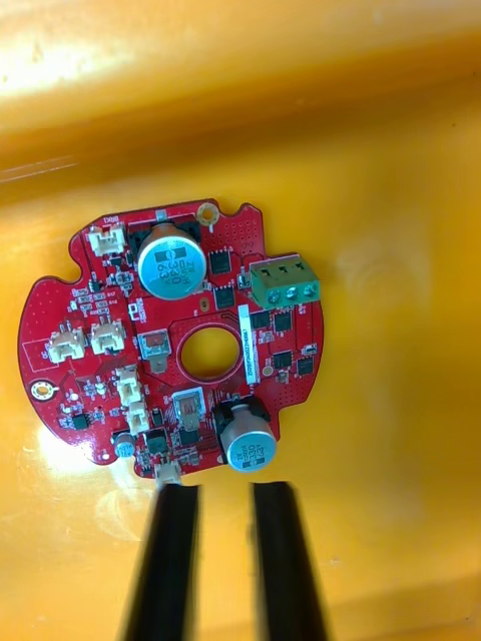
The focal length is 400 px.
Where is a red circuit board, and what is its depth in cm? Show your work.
Pixel: (90, 386)
Edge pixels: (20, 364), (322, 316)
Size in the image = sqrt((322 - 20)^2 + (364 - 316)^2) = 306 px
Real size ≈ 9.6 cm
Depth = focal length * real size / size in the image = 400 * 9.6 / 306 = 12.5 cm
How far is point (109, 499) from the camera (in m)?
0.16
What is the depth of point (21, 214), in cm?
10.8
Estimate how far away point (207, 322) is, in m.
0.12
